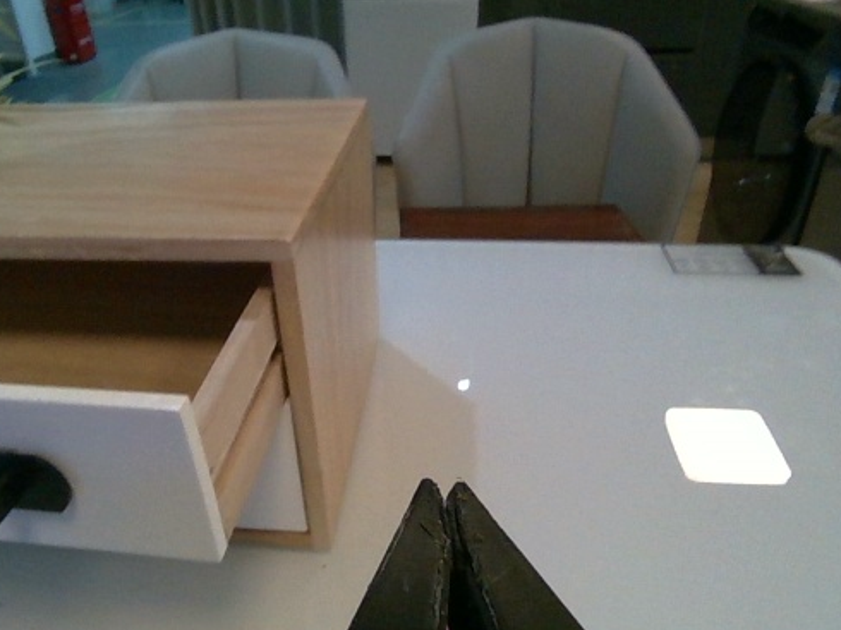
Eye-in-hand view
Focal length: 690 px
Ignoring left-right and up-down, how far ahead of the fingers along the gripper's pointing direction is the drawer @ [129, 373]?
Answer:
About 9.6 inches, forward only.
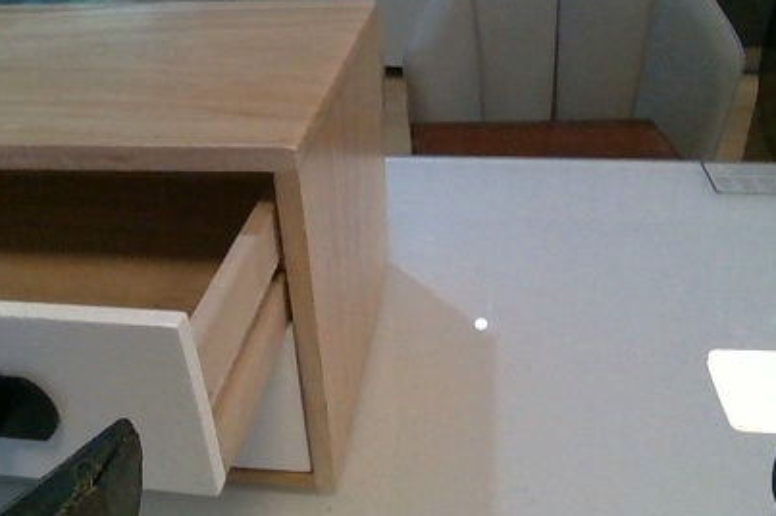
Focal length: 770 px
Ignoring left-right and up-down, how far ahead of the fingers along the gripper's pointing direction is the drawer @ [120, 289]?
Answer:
About 10.3 inches, forward only.
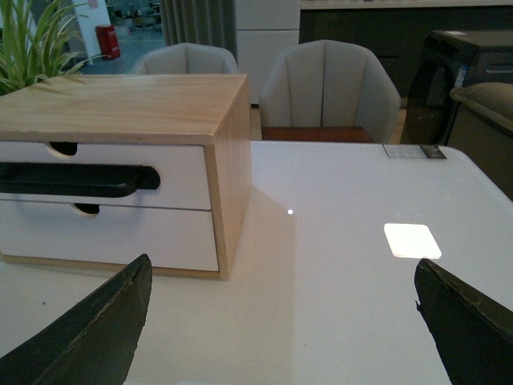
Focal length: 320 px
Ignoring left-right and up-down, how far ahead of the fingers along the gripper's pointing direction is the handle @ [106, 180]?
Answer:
About 8.8 inches, forward only.
